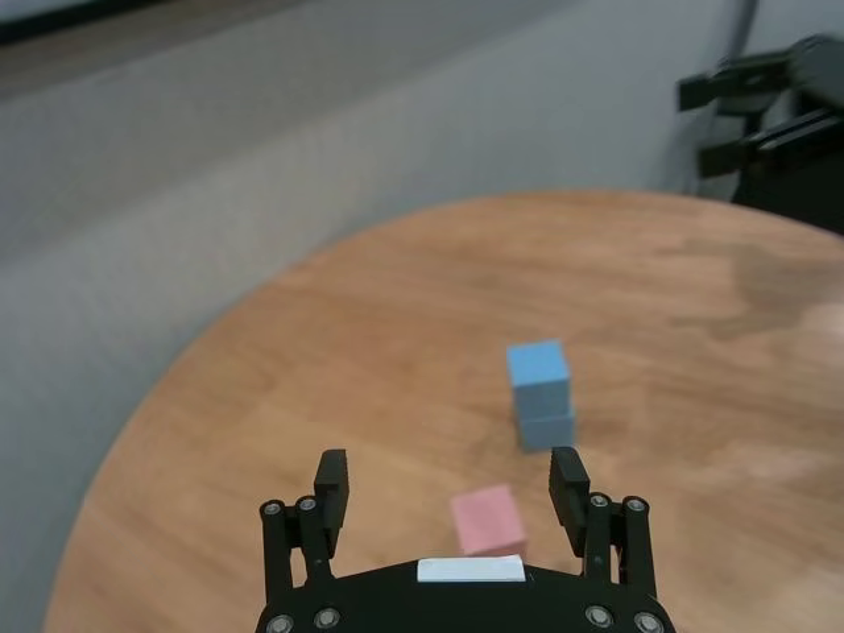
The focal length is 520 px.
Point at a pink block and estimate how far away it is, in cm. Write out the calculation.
Location: (488, 520)
Endpoints: (457, 534), (520, 518)
Apparent size = √((520 - 457)² + (534 - 518)²) = 65 px
Actual size ≈ 3.0 cm
Distance from the camera = focal length · actual size / apparent size = 520 · 3.0 / 65 = 24.0 cm
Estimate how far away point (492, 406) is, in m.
0.334
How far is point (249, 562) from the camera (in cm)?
28.0
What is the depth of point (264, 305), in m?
0.464
